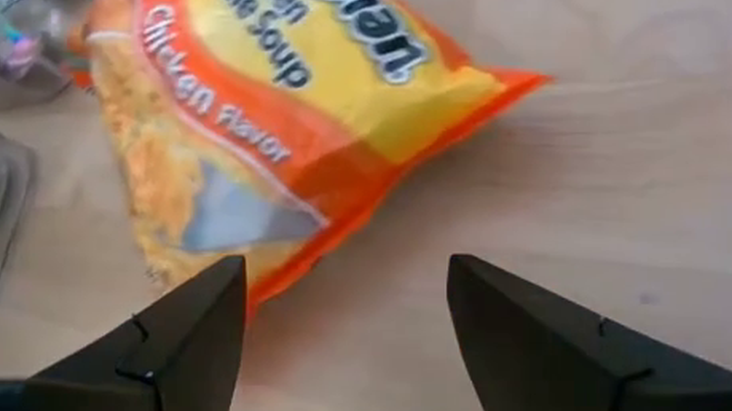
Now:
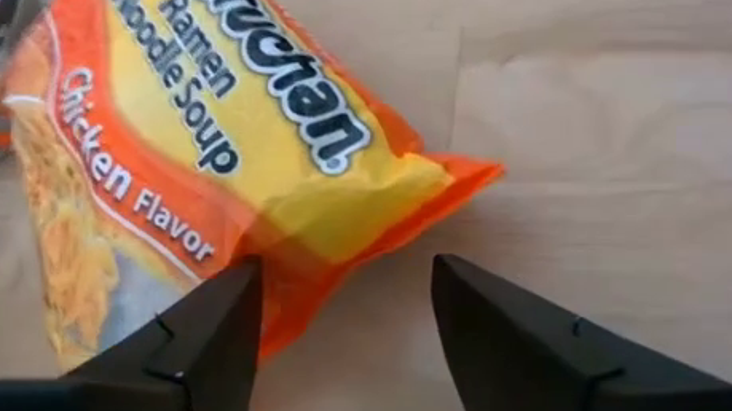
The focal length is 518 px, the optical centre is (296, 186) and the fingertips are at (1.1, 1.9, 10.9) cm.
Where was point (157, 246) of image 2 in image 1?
[239, 152]
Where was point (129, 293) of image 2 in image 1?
[213, 197]
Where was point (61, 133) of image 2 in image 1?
[146, 61]
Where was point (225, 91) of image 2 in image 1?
[297, 19]
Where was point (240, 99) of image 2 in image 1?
[311, 25]
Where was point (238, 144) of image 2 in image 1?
[310, 62]
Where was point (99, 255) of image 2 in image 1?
[185, 164]
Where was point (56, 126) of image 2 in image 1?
[141, 56]
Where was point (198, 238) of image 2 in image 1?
[277, 143]
